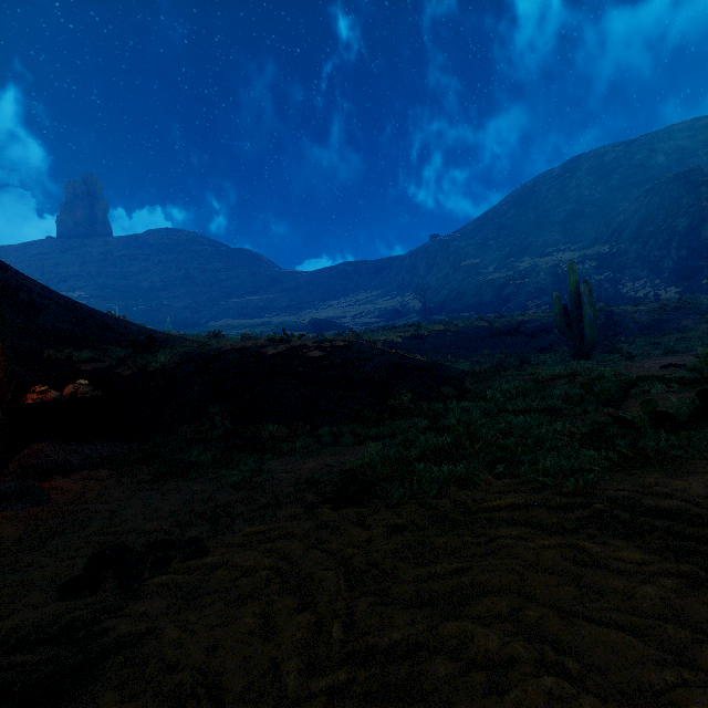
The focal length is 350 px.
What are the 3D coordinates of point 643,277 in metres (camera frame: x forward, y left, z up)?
(38.06, -31.10, 8.27)

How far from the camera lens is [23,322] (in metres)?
8.97

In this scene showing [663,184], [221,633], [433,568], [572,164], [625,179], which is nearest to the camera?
[221,633]

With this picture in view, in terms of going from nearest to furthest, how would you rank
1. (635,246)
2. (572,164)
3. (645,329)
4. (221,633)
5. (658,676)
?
(658,676) < (221,633) < (645,329) < (635,246) < (572,164)

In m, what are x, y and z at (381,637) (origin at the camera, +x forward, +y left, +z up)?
(1.31, -0.10, -1.05)

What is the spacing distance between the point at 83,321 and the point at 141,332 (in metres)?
1.83

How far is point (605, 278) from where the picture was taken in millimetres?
40531

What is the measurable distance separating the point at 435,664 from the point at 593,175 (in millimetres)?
89248

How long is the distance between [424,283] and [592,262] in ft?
122

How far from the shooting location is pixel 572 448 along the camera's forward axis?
324 cm

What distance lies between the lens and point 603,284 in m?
39.6

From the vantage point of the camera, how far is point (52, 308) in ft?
33.1

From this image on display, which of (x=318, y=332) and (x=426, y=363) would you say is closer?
(x=426, y=363)

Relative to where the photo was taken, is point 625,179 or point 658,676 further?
point 625,179

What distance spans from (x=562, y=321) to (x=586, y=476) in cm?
1406

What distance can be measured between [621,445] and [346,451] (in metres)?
3.18

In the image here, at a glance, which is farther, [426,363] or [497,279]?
[497,279]

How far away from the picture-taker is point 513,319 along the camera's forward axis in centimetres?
2408

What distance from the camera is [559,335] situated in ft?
69.2

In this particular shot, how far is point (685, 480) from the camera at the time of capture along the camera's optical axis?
7.64 feet

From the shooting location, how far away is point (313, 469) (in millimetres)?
4293

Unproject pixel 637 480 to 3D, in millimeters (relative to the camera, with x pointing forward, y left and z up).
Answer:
(2438, -1954, -872)

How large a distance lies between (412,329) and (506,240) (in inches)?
2301
